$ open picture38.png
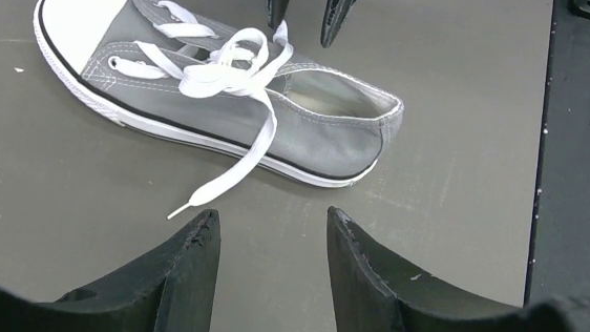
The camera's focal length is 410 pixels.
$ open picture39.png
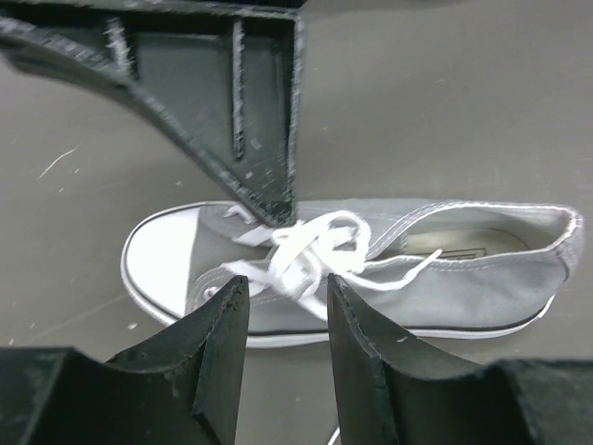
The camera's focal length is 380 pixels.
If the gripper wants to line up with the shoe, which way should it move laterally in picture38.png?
left
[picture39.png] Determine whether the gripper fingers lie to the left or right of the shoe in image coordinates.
left
